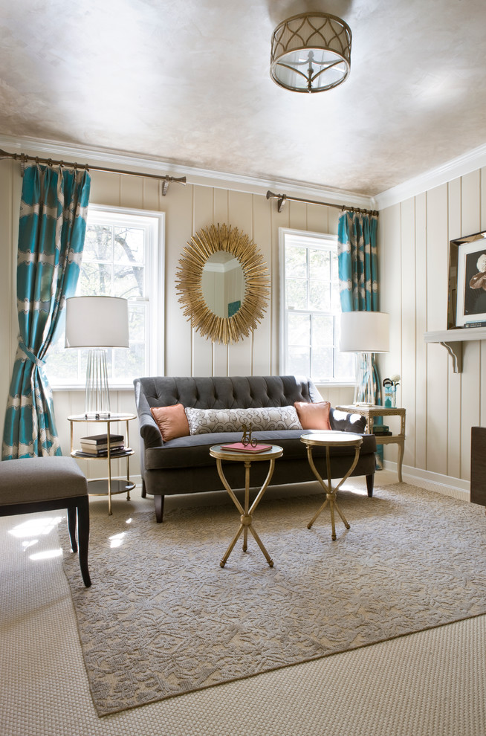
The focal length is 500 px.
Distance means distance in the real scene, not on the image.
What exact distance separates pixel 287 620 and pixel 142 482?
225cm

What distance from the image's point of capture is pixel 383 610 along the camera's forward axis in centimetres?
196

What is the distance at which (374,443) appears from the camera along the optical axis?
3732mm

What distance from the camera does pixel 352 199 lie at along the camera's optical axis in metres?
5.09

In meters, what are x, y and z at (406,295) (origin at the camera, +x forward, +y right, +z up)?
(4.71, 1.55, 0.68)

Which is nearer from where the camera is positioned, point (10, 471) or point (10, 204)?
point (10, 471)

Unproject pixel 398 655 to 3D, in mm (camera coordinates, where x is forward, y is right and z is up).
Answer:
(1670, 521, -961)

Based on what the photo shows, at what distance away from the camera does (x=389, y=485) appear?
420cm

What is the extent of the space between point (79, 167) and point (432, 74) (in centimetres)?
259

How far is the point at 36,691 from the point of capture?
4.84 feet

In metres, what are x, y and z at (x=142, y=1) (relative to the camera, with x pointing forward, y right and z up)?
(2.35, -0.47, 1.73)

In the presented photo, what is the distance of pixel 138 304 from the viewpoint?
428cm

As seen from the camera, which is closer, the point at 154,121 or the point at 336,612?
the point at 336,612

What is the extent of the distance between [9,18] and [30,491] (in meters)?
2.31

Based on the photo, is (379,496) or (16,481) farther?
(379,496)

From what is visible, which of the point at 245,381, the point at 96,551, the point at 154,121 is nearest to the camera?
the point at 96,551

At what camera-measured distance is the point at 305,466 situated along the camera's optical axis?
11.5 ft

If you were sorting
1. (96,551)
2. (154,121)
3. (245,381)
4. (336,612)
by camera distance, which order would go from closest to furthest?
(336,612)
(96,551)
(154,121)
(245,381)

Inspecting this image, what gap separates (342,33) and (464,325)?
2383 mm

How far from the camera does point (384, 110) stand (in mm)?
3328

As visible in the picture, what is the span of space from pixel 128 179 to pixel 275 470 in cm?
268

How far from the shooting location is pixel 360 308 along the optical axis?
16.3 ft

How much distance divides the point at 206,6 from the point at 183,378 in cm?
247
